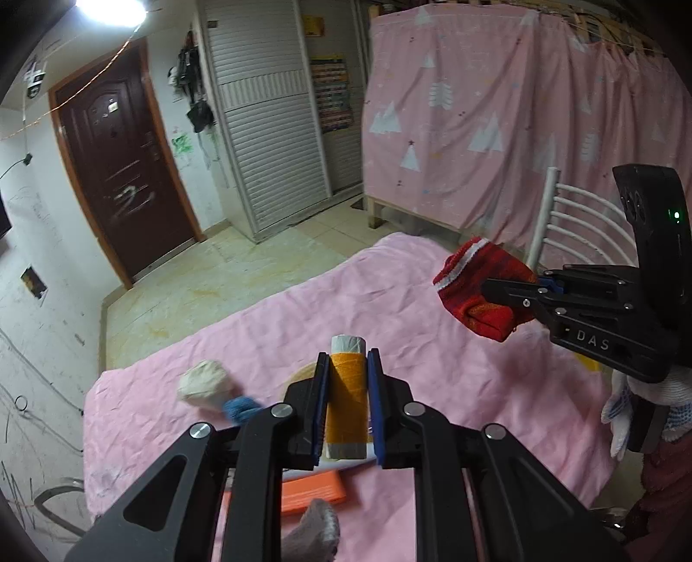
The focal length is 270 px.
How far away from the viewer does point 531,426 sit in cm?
17.4

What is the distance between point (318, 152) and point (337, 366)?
6.940ft

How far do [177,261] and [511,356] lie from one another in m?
2.400

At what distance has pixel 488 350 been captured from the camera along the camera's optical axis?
0.770ft

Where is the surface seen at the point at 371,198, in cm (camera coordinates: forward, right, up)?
(170.3, 16.0, 65.1)

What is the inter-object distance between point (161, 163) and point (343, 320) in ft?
7.420

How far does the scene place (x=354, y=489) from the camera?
163 mm

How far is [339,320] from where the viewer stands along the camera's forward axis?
295 millimetres

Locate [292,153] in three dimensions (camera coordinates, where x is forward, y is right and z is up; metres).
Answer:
(1.738, -0.406, 1.043)

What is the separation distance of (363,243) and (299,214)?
0.649m

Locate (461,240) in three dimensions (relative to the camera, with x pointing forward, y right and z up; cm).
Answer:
(134.9, 62.5, 29.9)

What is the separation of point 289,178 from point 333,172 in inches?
18.07

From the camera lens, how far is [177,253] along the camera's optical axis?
204.1cm

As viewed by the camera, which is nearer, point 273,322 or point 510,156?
point 273,322

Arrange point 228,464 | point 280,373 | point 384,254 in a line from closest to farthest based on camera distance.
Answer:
point 228,464 < point 280,373 < point 384,254

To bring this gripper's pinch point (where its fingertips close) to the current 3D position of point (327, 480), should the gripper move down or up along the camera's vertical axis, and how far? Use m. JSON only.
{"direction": "down", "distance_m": 0.097}

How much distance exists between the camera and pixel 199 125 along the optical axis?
1250 millimetres

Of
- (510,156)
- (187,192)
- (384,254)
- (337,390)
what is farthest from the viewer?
(187,192)

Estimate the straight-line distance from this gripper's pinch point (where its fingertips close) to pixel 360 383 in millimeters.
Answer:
24

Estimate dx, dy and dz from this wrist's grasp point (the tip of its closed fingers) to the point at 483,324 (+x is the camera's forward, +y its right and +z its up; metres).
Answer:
(0.048, 0.101, 0.013)

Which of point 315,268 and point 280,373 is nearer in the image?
point 280,373

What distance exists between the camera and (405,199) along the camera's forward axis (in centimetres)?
148.3

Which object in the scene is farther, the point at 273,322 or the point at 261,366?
the point at 273,322

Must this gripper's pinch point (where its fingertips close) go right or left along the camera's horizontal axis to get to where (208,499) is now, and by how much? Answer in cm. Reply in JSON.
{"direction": "left", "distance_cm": 3.5}

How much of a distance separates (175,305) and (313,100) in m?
1.788

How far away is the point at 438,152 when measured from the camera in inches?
46.93

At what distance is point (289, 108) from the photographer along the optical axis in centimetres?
151.8
